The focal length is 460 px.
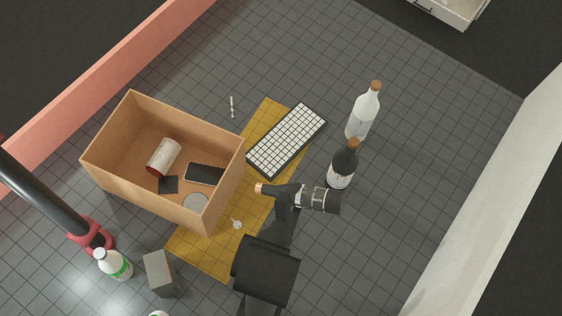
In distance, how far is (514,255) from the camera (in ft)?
7.074

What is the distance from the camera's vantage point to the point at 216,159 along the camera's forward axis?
152.7cm

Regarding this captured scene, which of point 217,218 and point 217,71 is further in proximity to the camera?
point 217,71

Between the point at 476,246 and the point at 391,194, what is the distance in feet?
1.557

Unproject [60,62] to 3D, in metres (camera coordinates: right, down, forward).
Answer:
(-1.174, -0.506, 2.460)

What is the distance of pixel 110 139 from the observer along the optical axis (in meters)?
1.378

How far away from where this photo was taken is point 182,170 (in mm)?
1503

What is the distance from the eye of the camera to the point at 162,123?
1485 mm

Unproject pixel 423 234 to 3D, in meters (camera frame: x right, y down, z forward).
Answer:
(0.453, 0.241, 1.462)

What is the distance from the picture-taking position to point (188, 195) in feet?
4.699

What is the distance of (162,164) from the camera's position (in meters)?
1.441

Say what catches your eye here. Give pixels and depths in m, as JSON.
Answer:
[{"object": "tile", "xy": [168, 184], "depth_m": 1.476}, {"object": "can", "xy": [163, 157], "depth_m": 1.445}, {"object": "keyboard", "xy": [285, 140], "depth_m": 1.556}, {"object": "bottle", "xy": [113, 264], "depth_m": 1.214}]

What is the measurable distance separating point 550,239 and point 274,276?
1.899m

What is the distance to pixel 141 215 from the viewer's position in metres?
1.437

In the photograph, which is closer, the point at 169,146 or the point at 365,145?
the point at 169,146

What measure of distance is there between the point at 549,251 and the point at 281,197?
172.9 cm

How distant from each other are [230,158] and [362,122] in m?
0.436

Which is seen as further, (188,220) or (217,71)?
(217,71)
